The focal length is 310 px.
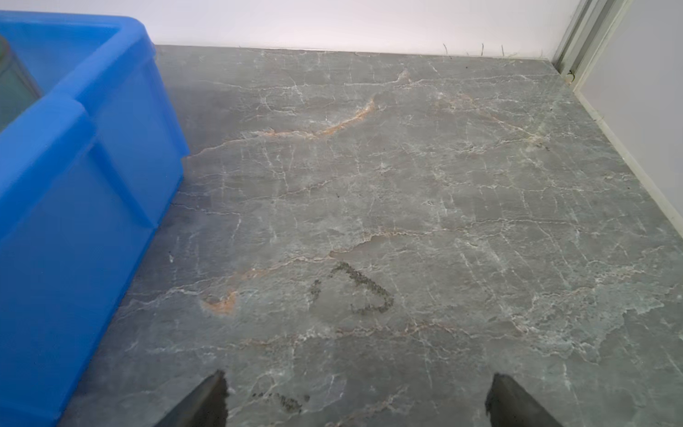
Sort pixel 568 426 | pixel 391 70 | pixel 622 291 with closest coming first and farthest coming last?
pixel 568 426
pixel 622 291
pixel 391 70

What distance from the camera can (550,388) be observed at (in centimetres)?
15.0

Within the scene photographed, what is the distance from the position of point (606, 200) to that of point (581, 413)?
0.16 meters

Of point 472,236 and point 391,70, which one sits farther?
point 391,70

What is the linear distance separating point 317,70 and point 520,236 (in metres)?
0.26

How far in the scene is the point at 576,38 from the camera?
367 mm

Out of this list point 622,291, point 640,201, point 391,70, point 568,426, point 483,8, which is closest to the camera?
point 568,426

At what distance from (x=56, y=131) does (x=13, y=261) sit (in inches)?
1.76

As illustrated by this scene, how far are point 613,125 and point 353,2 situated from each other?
316 millimetres

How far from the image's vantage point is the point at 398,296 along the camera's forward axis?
182mm

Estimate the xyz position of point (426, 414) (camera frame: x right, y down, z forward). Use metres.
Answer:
(0.041, 0.091, 0.145)

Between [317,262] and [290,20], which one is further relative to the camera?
[290,20]

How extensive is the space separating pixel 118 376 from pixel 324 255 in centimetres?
12.0

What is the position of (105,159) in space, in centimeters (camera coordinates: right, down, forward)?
(-11.2, -2.4, 15.4)

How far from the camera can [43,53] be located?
0.615 feet

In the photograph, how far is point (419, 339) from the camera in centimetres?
16.6

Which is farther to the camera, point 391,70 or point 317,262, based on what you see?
point 391,70

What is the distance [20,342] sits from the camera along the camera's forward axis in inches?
4.77

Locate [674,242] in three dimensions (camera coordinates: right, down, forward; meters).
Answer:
(0.234, 0.019, 0.203)

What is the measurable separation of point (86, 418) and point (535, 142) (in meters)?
0.35

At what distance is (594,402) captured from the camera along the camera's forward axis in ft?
0.48

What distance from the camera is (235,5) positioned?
0.38 metres

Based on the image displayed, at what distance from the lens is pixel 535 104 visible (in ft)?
1.00
